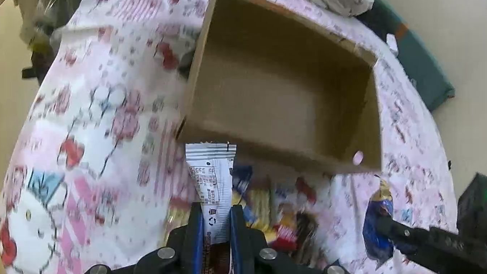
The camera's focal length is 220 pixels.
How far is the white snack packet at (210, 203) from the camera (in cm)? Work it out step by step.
Real size ≈ 5.6 cm
Opposite edges: (210, 143), (210, 243)
Size in pixels = 243 - 143 = 100 px
Distance from the camera = focal length · real size / size in pixels = 220 · 5.6 / 100 = 12.3 cm
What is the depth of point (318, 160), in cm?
22.9
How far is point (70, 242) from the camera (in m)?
0.187
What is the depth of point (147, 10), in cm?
38.7
